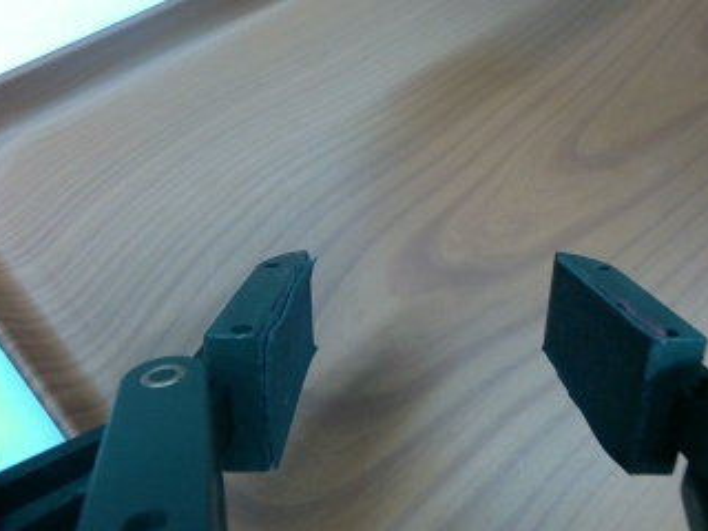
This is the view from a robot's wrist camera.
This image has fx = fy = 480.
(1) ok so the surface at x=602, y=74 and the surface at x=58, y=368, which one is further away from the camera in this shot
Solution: the surface at x=602, y=74
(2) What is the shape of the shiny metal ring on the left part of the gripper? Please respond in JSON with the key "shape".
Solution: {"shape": "round"}
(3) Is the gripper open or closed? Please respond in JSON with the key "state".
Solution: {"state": "open"}
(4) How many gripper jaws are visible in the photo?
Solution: There are two gripper jaws visible.
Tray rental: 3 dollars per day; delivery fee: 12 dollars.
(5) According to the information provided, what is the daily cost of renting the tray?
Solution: 3 dollars per day
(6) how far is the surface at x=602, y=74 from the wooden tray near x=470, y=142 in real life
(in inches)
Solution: 3 inches
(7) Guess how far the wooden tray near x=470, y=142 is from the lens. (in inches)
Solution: 7 inches
